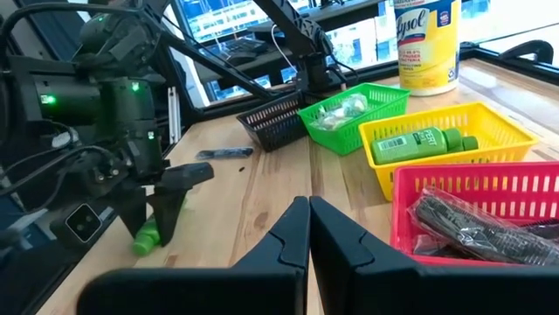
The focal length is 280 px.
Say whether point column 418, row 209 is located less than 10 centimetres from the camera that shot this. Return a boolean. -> false
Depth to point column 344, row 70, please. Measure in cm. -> Point column 344, row 70 is at a depth of 75.1 centimetres.
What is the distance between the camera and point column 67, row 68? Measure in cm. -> The range from the camera to point column 67, row 68 is 27.9 centimetres.
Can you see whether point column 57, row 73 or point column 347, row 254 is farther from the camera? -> Of the pair point column 57, row 73 and point column 347, row 254, the one farther out is point column 57, row 73.
